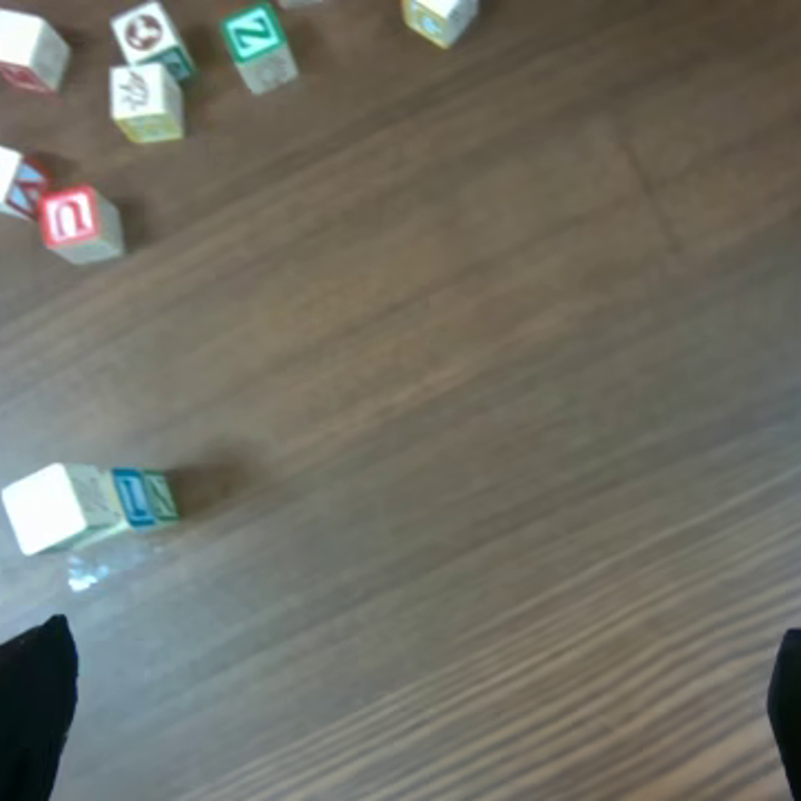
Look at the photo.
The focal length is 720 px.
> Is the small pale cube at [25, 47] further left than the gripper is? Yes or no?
yes
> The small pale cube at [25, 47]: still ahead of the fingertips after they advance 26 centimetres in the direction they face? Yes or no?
yes
